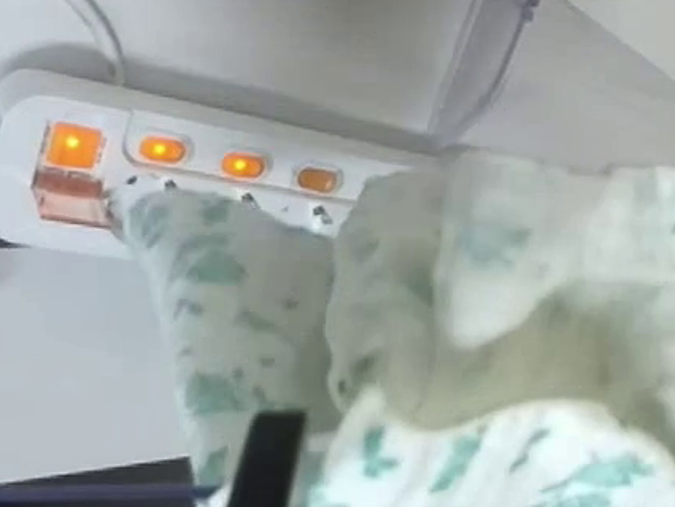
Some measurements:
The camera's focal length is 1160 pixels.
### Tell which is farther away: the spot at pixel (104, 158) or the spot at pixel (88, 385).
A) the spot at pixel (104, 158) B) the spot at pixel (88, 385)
B)

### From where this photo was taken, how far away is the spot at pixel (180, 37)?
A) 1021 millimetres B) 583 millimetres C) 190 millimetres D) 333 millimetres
B)

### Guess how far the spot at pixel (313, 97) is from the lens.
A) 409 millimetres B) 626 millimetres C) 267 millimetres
B)

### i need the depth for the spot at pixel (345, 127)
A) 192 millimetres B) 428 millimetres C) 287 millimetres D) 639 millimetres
D)

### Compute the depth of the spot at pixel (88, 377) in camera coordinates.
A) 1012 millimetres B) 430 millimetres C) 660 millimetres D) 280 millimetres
C)

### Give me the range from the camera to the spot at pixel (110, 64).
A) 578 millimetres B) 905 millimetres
A)

